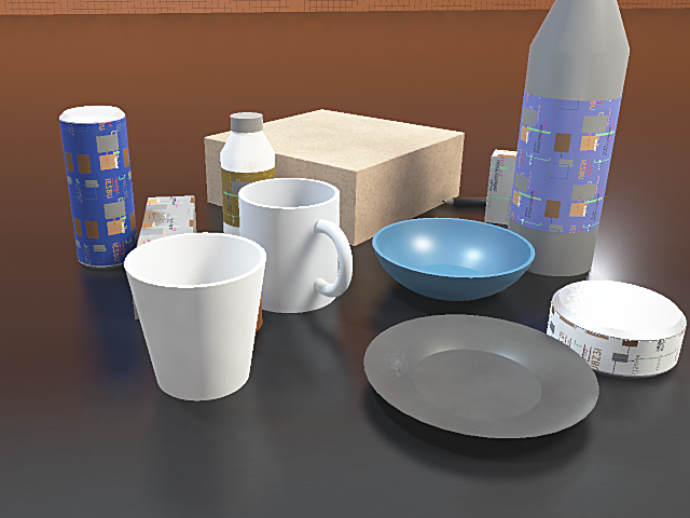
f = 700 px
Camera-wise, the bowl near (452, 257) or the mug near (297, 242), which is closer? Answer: The mug.
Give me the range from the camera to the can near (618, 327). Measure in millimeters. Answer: 458 mm.
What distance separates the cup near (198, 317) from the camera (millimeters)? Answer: 396 mm.
